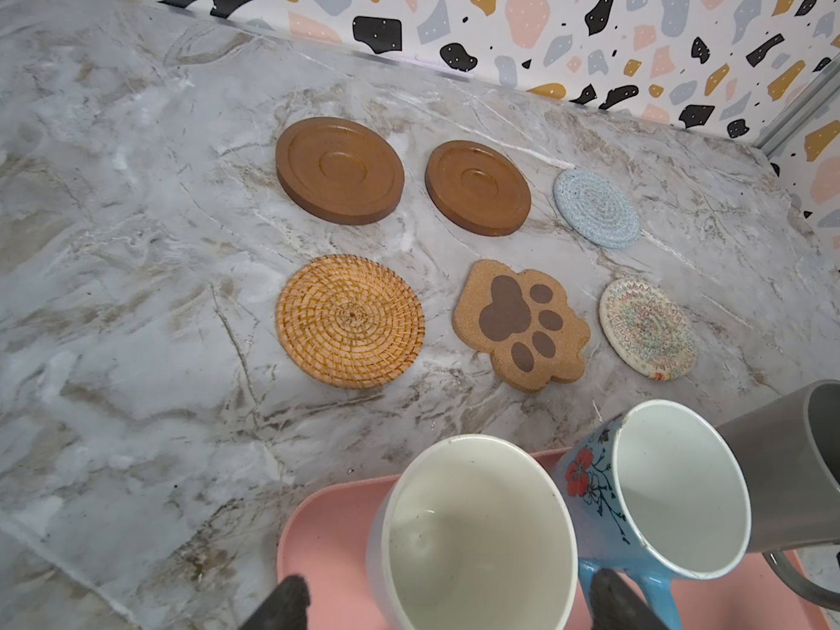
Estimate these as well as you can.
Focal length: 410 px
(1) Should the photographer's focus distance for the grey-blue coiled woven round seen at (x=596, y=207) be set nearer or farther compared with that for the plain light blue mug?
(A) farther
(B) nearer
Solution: A
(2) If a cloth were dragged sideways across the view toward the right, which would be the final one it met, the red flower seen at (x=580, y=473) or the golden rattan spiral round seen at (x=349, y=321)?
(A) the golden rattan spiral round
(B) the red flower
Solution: B
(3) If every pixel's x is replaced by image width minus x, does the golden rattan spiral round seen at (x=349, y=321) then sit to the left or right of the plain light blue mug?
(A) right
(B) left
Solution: A
